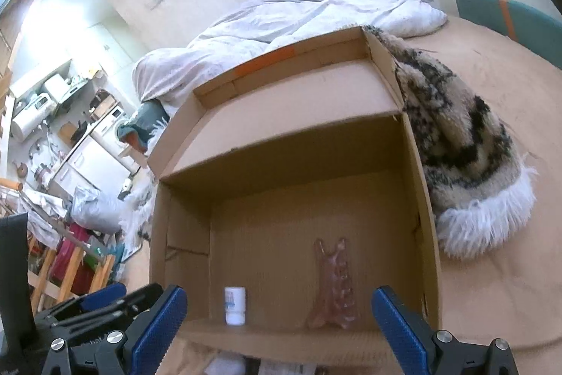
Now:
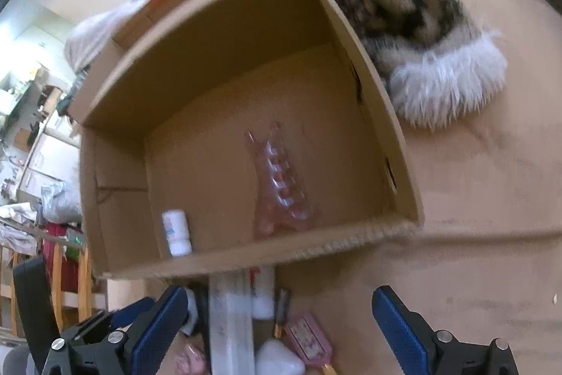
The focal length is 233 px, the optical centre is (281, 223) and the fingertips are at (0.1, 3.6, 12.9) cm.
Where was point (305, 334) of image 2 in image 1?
out of view
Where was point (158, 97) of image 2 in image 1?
[240, 180]
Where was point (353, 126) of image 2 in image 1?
[404, 254]
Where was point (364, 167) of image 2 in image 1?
[405, 288]
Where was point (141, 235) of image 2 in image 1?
[197, 295]
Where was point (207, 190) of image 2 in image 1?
[271, 277]
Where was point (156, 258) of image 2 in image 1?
[206, 318]
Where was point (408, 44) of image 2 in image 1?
[459, 177]
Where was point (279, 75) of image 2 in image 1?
[353, 193]
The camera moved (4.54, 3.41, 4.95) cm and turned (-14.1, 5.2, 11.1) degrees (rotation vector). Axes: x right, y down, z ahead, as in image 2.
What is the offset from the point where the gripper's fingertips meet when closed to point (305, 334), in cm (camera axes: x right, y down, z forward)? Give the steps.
In image 1: out of view, so can't triangulate
Estimated depth ~ 16.5 cm
Right of the camera ~ 1.8 cm
Down from the camera ~ 8.6 cm
From the fingertips = (right, down, depth) - fingertips = (1.8, 8.6, 16.5) - (0.1, 3.6, 12.9) = (1.7, 5.0, 3.6) cm
Between the fingers? no
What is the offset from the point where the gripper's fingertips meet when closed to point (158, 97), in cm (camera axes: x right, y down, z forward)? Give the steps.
In image 1: (240, 180)
Lens distortion: too large to triangulate
Estimated depth ~ 20.0 cm
Right of the camera ~ -13.3 cm
Down from the camera ~ -13.6 cm
From the fingertips = (right, down, depth) - fingertips = (-13.3, -13.6, 20.0) - (0.1, 3.6, 12.9) = (-13.4, -17.2, 7.1) cm
Between the fingers? no
